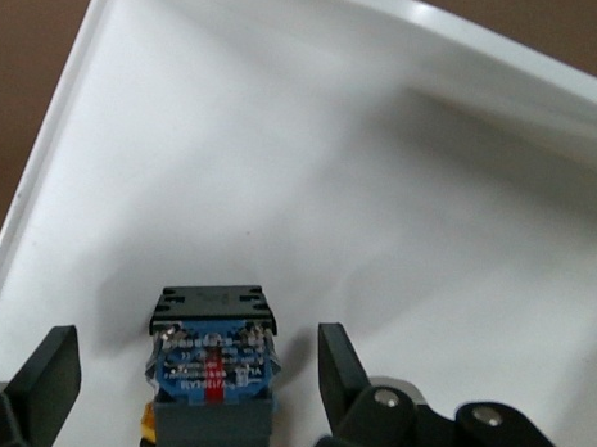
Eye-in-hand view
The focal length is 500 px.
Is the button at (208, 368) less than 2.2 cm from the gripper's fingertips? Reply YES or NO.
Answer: NO
